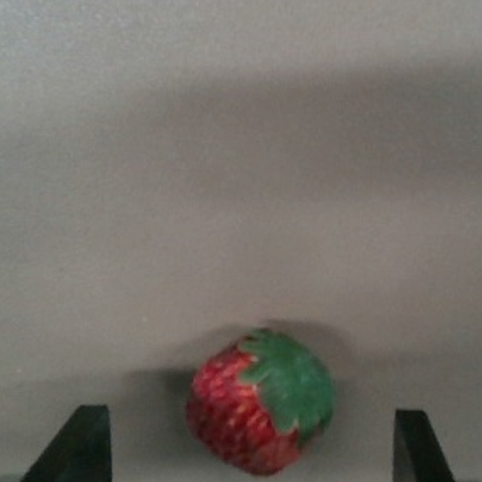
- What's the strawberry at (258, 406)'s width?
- roughly 0.032 metres
